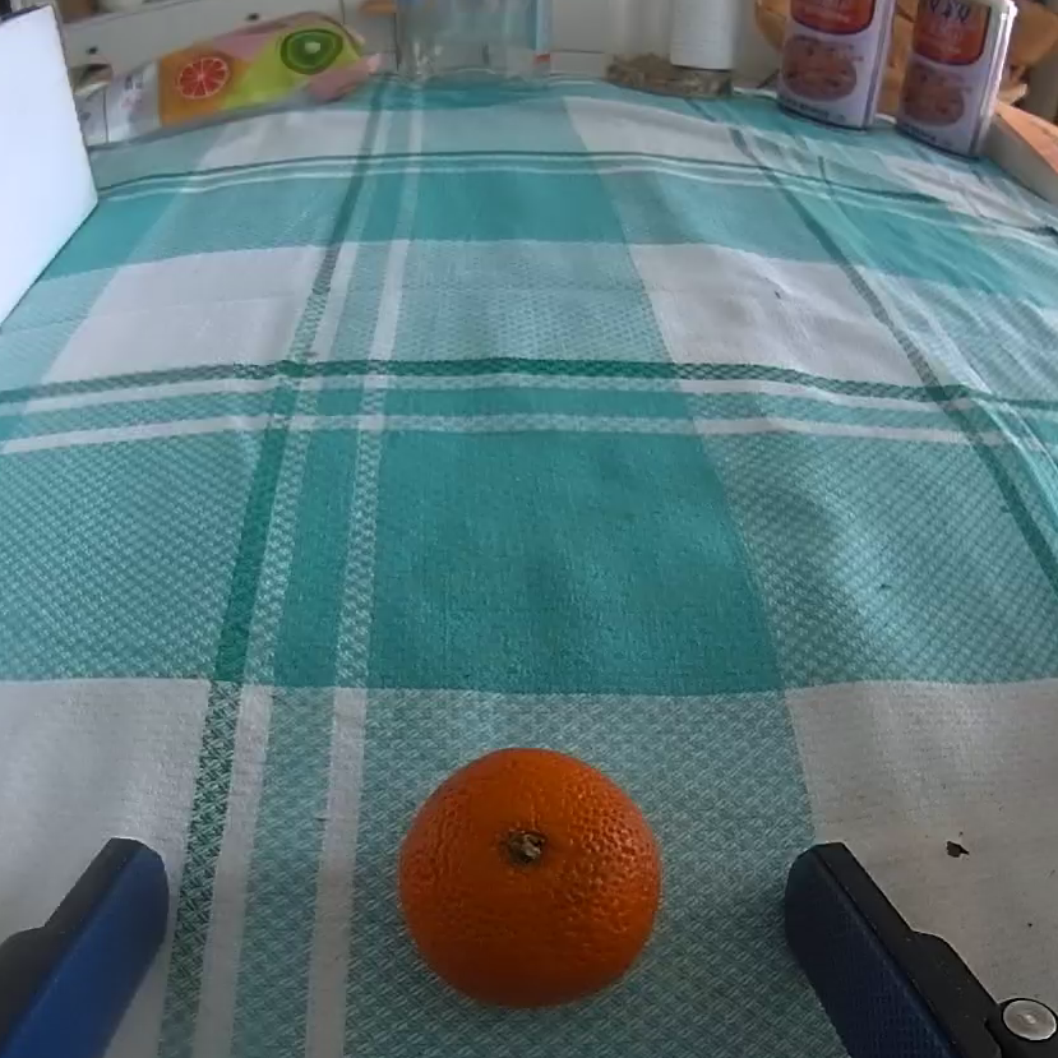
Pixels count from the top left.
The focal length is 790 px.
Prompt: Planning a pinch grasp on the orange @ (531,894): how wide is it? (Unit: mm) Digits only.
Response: 33

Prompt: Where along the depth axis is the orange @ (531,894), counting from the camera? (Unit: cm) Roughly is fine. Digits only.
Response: 9

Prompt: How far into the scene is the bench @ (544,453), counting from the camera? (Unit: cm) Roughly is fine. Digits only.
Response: 17

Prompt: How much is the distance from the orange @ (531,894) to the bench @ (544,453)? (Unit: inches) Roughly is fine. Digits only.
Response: 4

